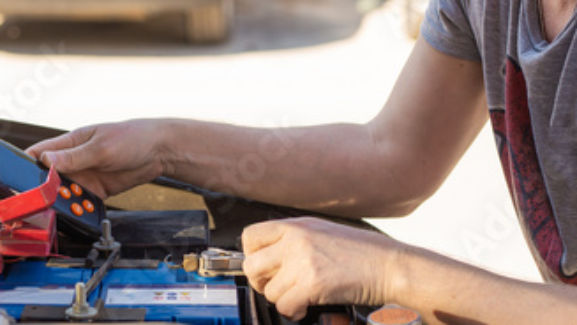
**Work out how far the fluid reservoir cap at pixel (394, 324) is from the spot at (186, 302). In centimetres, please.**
18

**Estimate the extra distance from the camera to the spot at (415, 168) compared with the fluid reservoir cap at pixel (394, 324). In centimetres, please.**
45

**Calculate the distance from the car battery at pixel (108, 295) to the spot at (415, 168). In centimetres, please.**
50

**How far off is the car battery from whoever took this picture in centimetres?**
121

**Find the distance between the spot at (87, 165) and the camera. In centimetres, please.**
141

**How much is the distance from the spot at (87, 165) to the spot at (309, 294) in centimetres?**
32

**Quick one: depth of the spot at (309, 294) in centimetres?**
120

